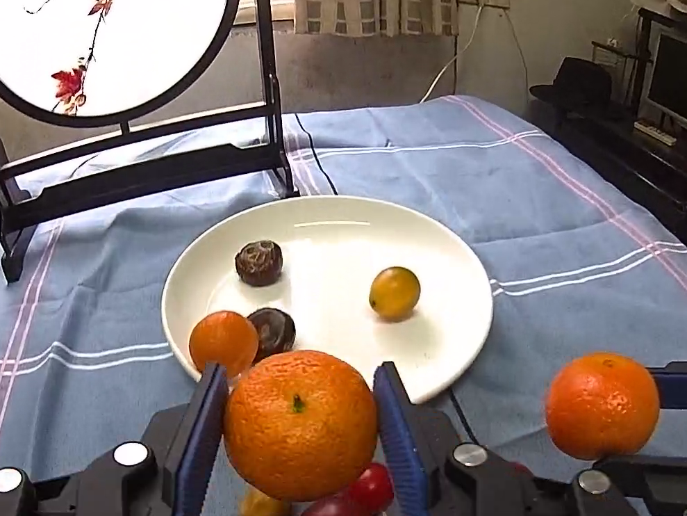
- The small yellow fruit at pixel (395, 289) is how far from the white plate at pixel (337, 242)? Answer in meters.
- About 0.112 m apart.
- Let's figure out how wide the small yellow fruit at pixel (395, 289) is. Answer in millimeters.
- Somewhere near 37 mm.
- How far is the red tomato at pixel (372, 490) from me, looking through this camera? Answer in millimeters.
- About 205 mm.
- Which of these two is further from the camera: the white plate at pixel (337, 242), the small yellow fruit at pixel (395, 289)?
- The farther one is the white plate.
